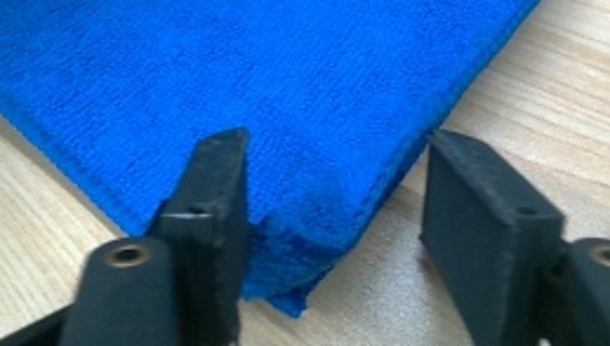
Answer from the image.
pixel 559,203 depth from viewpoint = 0.117m
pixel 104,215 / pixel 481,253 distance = 0.090m
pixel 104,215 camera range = 0.125m
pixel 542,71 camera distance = 0.131m
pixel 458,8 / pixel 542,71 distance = 0.028m
